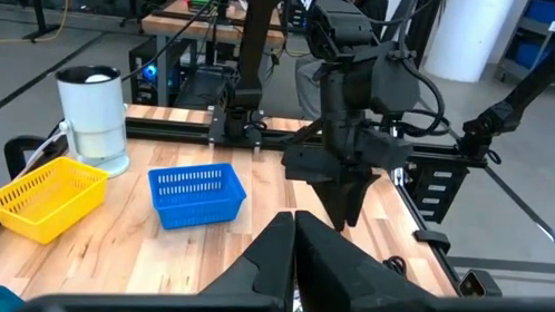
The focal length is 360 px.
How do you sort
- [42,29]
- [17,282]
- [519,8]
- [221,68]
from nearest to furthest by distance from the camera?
[17,282] < [221,68] < [42,29] < [519,8]

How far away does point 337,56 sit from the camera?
42.3 cm

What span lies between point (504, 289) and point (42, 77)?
3621 mm

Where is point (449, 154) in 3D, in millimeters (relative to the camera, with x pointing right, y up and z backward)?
(440, 4, -938)

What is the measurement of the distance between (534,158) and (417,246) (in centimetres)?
308.7

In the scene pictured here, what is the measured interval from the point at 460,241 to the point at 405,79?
1919 mm

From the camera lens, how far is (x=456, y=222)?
7.092 ft

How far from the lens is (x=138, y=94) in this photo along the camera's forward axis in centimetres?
253.1

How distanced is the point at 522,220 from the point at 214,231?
2.361m

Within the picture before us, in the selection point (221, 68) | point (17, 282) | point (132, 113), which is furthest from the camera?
point (221, 68)

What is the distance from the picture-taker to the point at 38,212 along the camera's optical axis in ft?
1.917

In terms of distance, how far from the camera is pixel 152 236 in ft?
1.884

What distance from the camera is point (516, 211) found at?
2364mm

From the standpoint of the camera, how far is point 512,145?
3.271 meters

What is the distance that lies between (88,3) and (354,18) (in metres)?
4.741

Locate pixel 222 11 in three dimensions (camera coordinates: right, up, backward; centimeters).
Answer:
(-31.8, 82.8, -207.8)

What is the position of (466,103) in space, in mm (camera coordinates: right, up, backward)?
(1986, 556, -3869)

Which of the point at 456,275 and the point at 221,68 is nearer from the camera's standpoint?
the point at 456,275

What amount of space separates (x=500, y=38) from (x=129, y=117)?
5058mm

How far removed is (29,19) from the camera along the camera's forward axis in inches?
170.44

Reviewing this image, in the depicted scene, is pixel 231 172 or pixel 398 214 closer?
pixel 231 172

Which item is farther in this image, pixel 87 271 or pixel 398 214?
pixel 398 214

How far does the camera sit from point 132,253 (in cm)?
53.8
